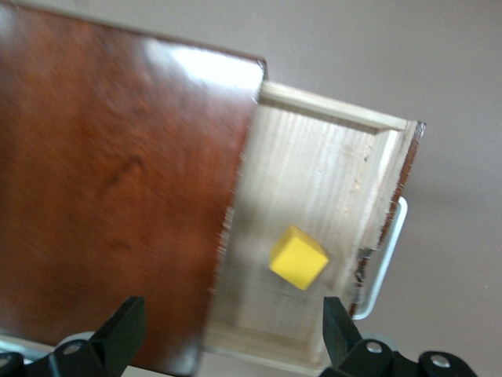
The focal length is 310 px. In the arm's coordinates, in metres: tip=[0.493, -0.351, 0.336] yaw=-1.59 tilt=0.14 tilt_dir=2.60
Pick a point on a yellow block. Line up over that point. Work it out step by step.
Yellow block: pixel (299, 258)
Spot straight below the gripper: (257, 203)
Error right in the image ≈ 0.049 m
Error up in the image ≈ -0.052 m
Image right, in the arm's axes = (cos(yaw), sin(yaw)) = (cos(-1.59), sin(-1.59)) = (-0.019, -1.000)
Image up, in the arm's axes = (-sin(yaw), cos(yaw)) = (1.000, -0.019)
Move = error right × image right + error up × image up = 0.049 × (-0.019, -1.000) + (-0.052) × (1.000, -0.019) = (-0.053, -0.048) m
Goal = tip + move = (0.493, -0.351) + (-0.053, -0.048) = (0.440, -0.399) m
Length of the move = √((-0.053)² + (-0.048)²) = 0.072 m
Lined up already (within 0.02 m)? 0.072 ≥ 0.02, so no
